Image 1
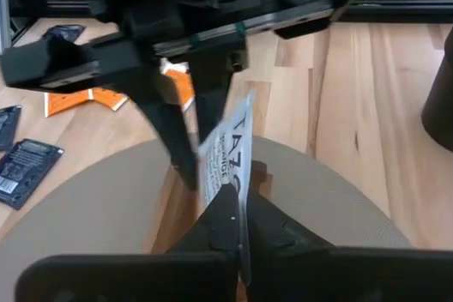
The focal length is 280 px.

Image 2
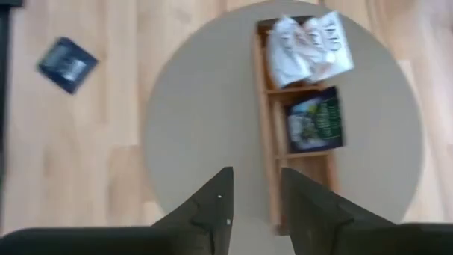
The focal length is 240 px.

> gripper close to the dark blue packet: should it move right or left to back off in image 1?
right
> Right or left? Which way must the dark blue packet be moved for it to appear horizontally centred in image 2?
right
